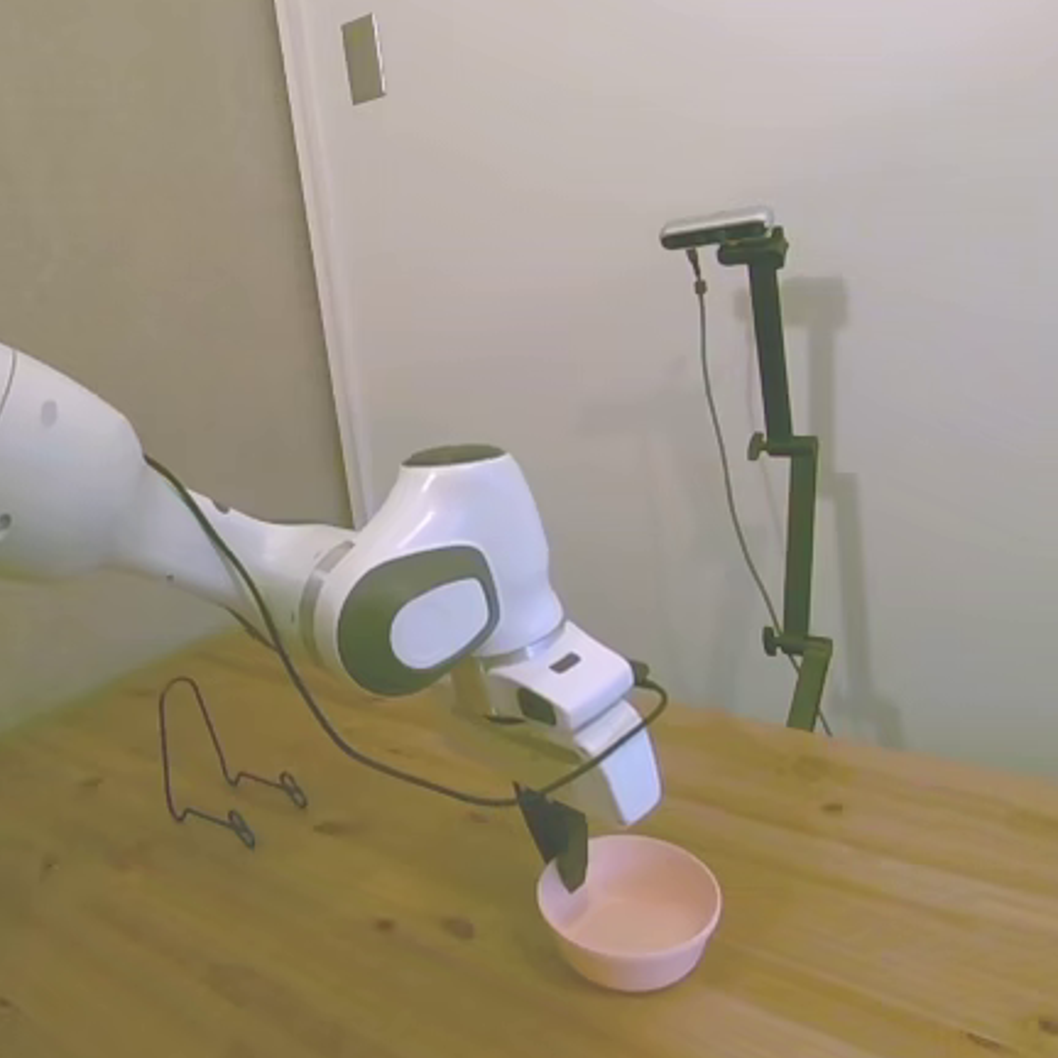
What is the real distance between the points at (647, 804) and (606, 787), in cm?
3.2
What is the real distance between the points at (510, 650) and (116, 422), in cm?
29.1
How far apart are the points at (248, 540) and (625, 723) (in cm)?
27.0
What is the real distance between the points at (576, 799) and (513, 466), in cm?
22.9
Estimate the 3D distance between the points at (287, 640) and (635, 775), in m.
0.24
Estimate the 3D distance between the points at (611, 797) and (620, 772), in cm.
1.9
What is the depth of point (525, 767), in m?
0.68
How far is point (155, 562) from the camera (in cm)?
58.9
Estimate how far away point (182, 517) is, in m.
0.60
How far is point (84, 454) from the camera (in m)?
0.45
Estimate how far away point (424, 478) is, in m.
0.60
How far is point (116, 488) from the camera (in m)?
0.46
